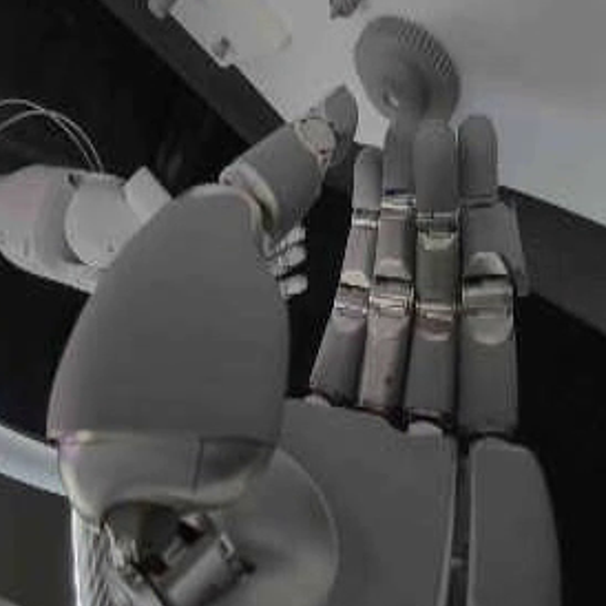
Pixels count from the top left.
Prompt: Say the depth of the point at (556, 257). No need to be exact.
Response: Roughly 7 in

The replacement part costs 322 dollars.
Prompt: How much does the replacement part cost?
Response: 322 dollars

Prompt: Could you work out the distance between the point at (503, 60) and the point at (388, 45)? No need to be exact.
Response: Roughly 2 in

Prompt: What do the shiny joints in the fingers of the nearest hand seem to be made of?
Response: They seem to be made of metal.

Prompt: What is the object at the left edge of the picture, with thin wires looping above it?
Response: Another robotic hand

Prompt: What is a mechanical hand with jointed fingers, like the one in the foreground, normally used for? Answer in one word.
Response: Grasping

